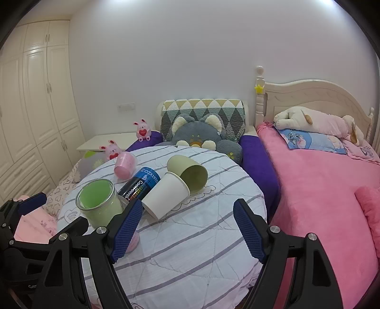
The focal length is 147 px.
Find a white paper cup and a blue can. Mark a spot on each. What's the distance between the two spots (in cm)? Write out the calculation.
White paper cup: at (166, 196), depth ≈ 27.9 cm
Blue can: at (140, 186), depth ≈ 30.3 cm
Offset in the image plane ≈ 6.3 cm
Depth offset = 30.3 - 27.9 = 2.4 cm
Distance = √(offset in the image plane² + depth offset²) = √(6.3² + 2.4²) = 6.7 cm
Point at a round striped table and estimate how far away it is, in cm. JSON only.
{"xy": [190, 256], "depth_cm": 20.9}
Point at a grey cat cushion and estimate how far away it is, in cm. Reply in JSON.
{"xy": [196, 135], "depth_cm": 97.1}
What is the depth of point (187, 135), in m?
0.989
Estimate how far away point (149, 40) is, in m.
0.945
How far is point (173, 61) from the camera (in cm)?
103.2
